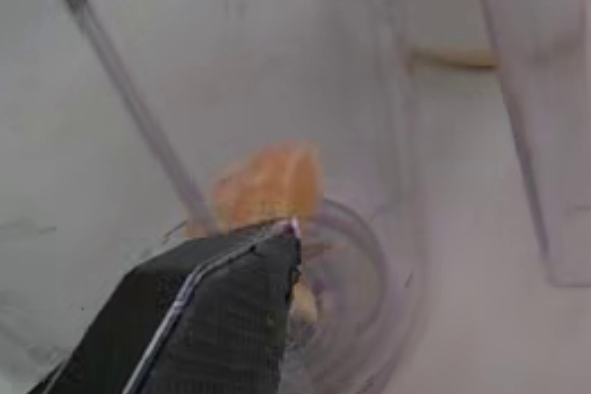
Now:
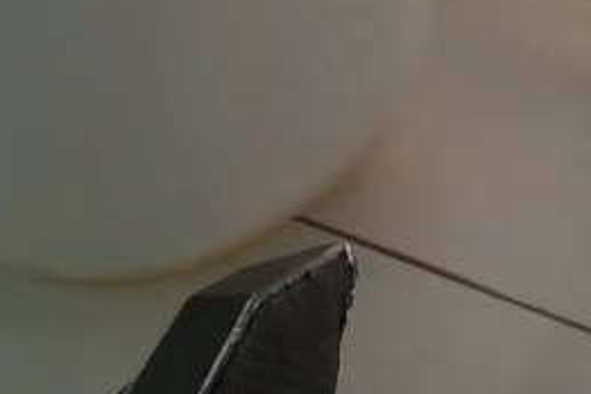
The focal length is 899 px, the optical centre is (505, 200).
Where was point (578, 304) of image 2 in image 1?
out of view
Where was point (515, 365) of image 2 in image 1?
out of view
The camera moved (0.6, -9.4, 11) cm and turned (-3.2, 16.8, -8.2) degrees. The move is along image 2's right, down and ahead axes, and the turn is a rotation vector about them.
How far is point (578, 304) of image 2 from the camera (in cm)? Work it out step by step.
In image 1: out of view, so can't triangulate
Estimated depth ≈ 22.7 cm
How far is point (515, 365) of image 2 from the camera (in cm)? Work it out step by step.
In image 1: out of view, so can't triangulate
Estimated depth ≈ 21.0 cm
